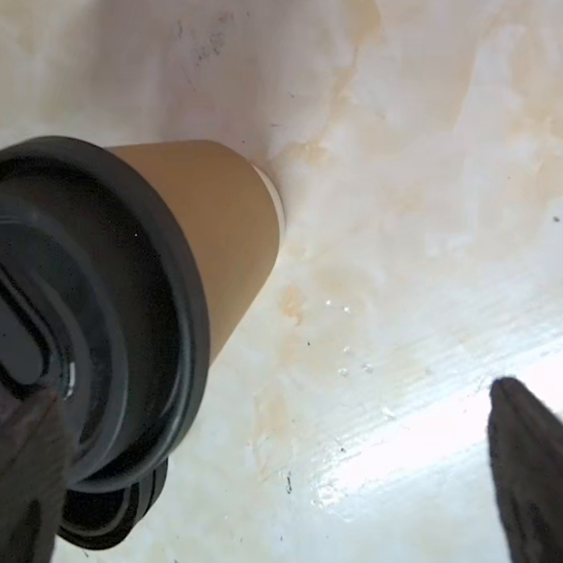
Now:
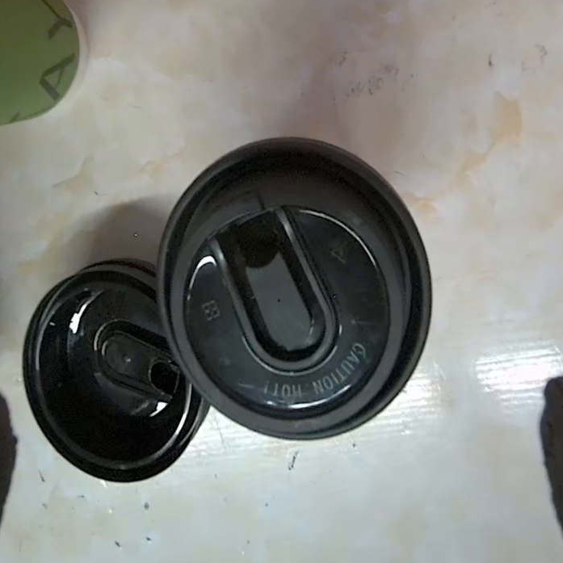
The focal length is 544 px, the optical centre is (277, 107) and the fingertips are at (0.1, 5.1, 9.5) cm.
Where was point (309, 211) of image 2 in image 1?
out of view
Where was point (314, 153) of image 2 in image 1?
[18, 156]
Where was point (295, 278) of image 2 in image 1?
[9, 301]
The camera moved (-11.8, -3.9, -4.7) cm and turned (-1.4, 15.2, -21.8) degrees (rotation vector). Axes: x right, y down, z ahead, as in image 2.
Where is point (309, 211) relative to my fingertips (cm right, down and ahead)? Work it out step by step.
Match in image 1: out of view, so can't triangulate
Depth by eye: about 16.3 cm
Right of the camera: about 1.0 cm
Down from the camera: about 2.9 cm
From the fingertips = (right, down, depth) - fingertips = (1.0, 2.9, 16.3) - (0.1, 5.1, 9.5) = (0.9, -2.2, 6.8) cm
Between the fingers? no
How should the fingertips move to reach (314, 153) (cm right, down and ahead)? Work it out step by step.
Match in image 1: (18, 156)
Lens distortion: small
Corrected for the turn = (18, 156) rotated by (1.4, -15.2, 21.8) degrees = (-184, 1)
Shift in x = -184 - 314 = -498 px
Pixels from centre = -184 - 277 = -461 px
Depth = (focal length * move right - pixels from centre * move ahead) / shift = (544 * (-11.8) - (-461) * (-4.7)) / (-498) = (-6419.2 - 2166.7) / (-498) = -8585.9 / (-498) = 17.2 cm
Right of the camera = (x - centre x) * depth / focal length = (314 - 277) * 17.2 / 544 = 1.2 cm
Down from the camera = (y - centre y) * depth / focal length = (153 - 107) * 17.2 / 544 = 1.5 cm
From the fingertips = (right, down, depth) - fingertips = (1.2, 1.5, 17.2) - (0.1, 5.1, 9.5) = (1.1, -3.6, 7.7) cm
Between the fingers? no
